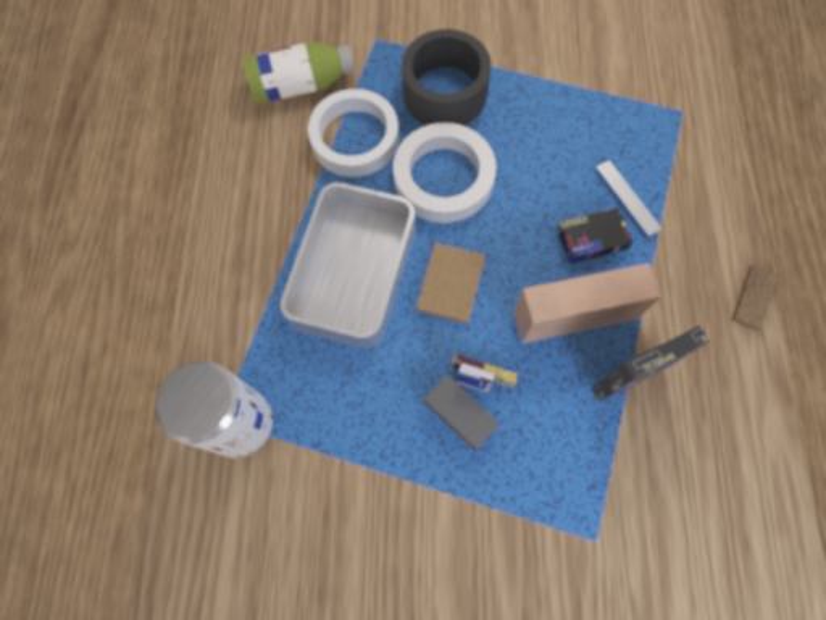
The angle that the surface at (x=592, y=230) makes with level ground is 0 degrees.
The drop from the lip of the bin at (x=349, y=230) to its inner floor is 4 cm.
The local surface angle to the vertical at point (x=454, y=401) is 90 degrees.
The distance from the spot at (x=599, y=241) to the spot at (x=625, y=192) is 7 cm.
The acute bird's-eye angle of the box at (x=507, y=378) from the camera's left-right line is 19 degrees.
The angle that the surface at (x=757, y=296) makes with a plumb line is 90 degrees.
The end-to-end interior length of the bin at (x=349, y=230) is 15 cm.
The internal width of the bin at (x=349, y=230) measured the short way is 9 cm.
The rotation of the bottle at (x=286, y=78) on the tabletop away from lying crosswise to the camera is 15 degrees.
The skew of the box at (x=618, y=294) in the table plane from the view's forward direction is 82 degrees.
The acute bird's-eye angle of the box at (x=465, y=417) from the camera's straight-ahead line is 42 degrees.
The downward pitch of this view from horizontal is 71 degrees.
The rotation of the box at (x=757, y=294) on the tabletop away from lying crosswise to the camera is 64 degrees.
